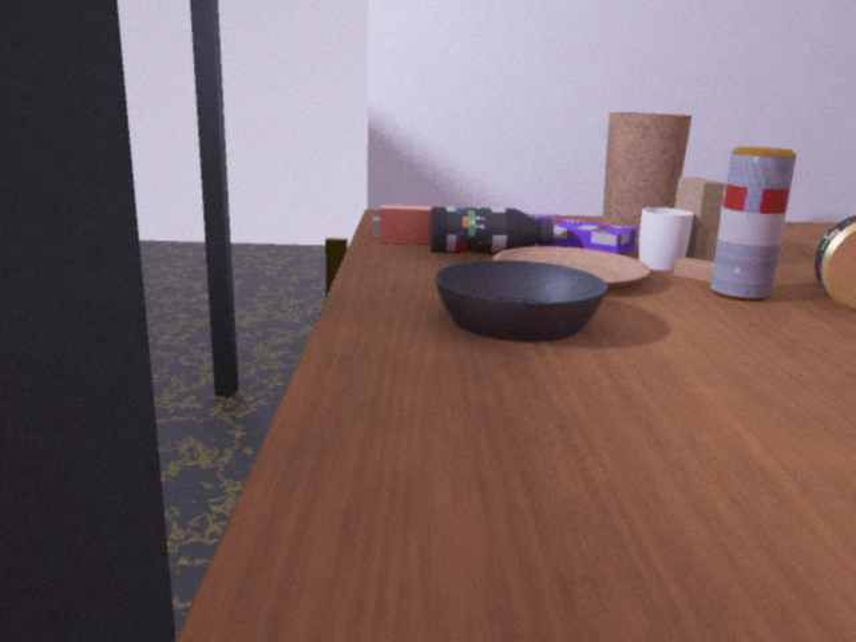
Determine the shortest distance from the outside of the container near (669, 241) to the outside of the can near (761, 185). 6.9 centimetres.
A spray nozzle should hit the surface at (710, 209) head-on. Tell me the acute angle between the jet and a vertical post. 90 deg.
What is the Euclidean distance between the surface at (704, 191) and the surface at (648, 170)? 16.7 centimetres.
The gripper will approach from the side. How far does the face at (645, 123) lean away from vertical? 1 deg.
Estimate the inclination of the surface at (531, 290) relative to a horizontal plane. 59 deg.
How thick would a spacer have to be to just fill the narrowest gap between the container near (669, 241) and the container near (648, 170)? 13.0 centimetres.
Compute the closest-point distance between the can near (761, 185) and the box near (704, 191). 7.5 centimetres.
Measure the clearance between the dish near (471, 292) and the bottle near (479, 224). 16.1 centimetres.
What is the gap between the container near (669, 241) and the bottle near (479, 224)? 9.2 centimetres.
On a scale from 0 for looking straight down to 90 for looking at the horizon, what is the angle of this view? 72 deg.
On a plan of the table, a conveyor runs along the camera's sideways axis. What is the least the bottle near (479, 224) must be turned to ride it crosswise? 85 deg.
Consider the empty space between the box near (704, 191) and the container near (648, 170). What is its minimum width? 11.1 centimetres.
